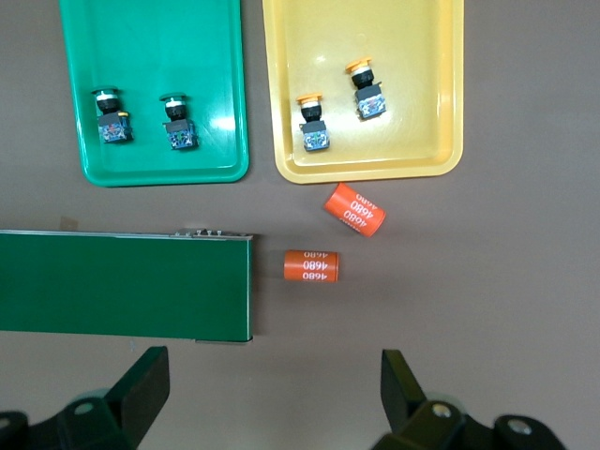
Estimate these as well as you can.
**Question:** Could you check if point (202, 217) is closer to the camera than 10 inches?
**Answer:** no

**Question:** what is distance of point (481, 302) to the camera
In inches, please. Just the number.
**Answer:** 22.3

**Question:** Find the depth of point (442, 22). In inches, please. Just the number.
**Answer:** 19.5

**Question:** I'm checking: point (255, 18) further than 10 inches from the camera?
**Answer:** yes

